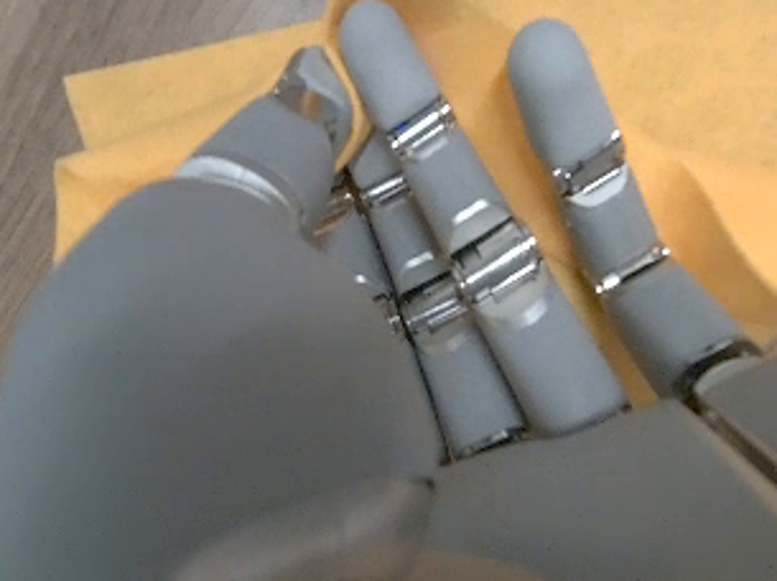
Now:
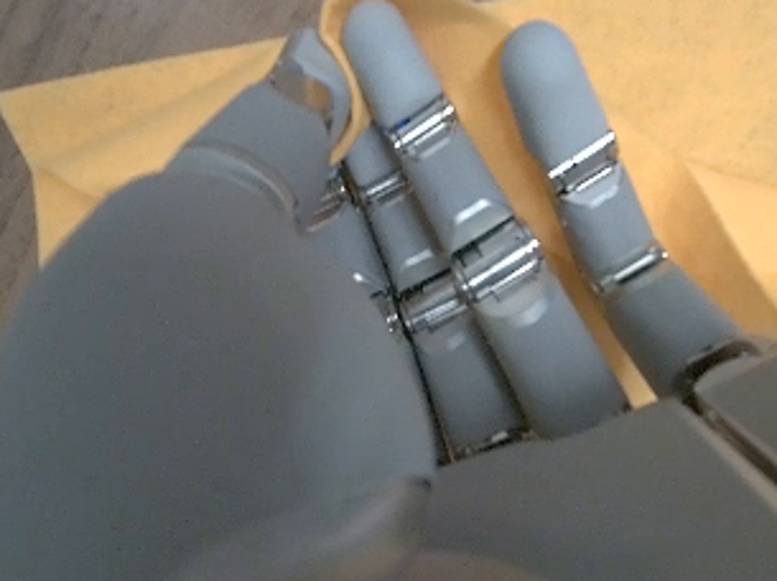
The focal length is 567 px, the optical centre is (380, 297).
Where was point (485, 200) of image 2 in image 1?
moved
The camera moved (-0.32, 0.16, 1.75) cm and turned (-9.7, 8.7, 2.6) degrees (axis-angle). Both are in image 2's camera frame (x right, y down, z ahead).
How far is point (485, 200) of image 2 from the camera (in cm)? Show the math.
In image 1: it moved, so can't triangulate
Depth by eye ≈ 10.2 cm
